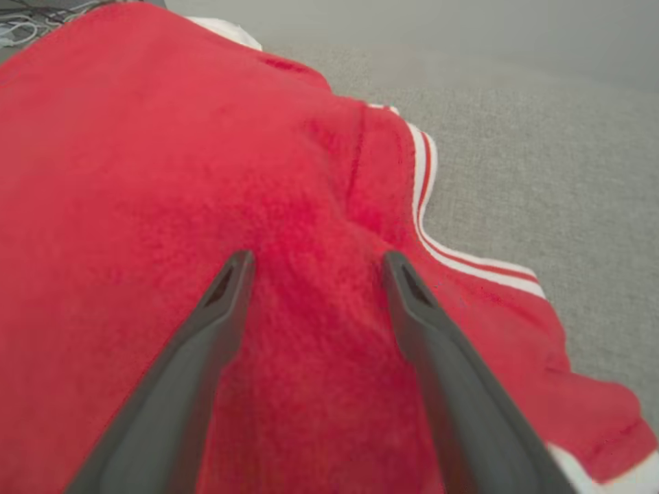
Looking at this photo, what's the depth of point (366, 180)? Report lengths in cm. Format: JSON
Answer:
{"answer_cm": 12.5}
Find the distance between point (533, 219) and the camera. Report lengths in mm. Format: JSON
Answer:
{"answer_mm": 157}
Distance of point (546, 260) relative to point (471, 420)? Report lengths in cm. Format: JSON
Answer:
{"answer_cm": 11.4}
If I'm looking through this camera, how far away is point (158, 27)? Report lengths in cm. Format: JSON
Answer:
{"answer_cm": 16.4}
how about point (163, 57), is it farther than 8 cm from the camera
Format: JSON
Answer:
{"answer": true}
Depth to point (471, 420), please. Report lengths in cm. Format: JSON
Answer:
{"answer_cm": 5.8}
